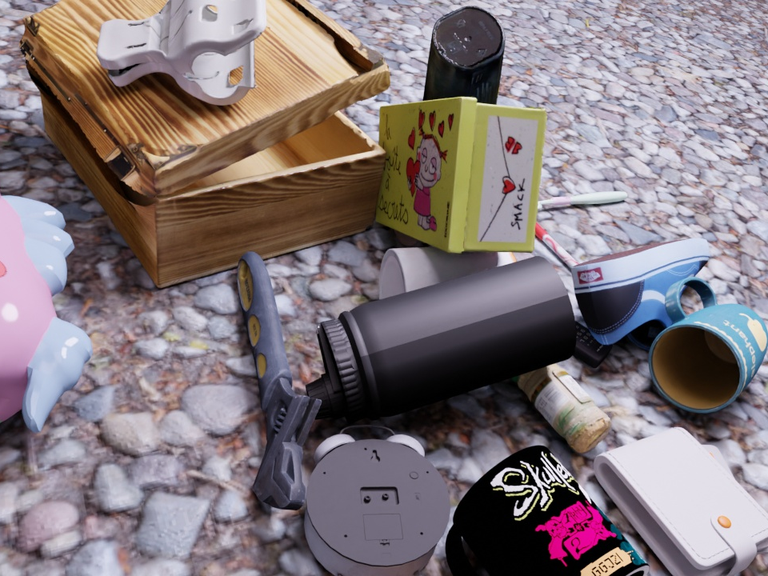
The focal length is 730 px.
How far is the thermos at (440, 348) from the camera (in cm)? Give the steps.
Opposite edges: (306, 388), (573, 314)
Actual size across the view ≈ 21.0 cm
Size in the image = sqrt((573 - 306)^2 + (388 - 314)^2) = 277 px
Distance from the camera = focal length * actual size / size in the image = 730 * 21.0 / 277 = 55.3 cm
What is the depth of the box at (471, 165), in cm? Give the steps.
Opposite edges: (382, 175), (540, 175)
Actual size across the view ≈ 14.1 cm
Size in the image = 540 - 382 = 158 px
Distance from the camera = focal length * actual size / size in the image = 730 * 14.1 / 158 = 65.1 cm
